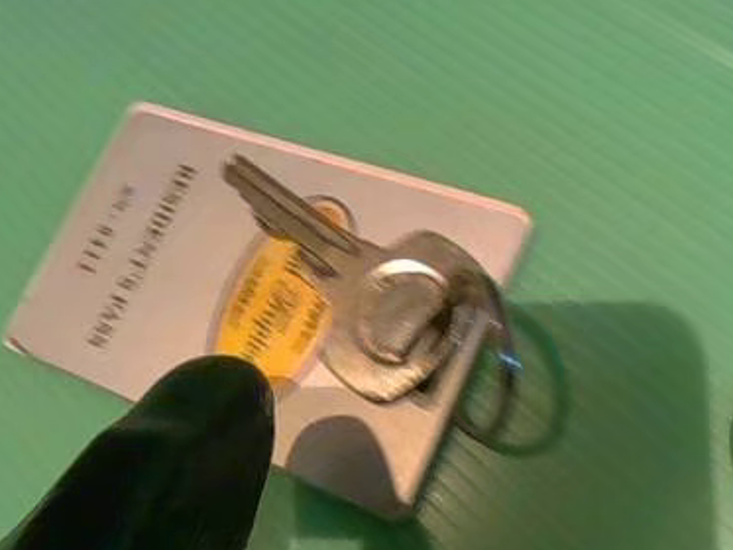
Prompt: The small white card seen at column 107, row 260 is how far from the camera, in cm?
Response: Its depth is about 15 centimeters.

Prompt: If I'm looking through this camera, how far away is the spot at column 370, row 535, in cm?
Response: Looks like 12 centimeters.

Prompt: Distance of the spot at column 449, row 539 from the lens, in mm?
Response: The spot at column 449, row 539 sits about 117 millimeters away.

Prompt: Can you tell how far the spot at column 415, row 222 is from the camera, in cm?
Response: Estimated at 13 centimeters.

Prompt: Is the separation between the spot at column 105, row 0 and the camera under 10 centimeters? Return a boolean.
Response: false

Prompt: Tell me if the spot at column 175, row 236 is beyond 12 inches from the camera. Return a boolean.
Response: false

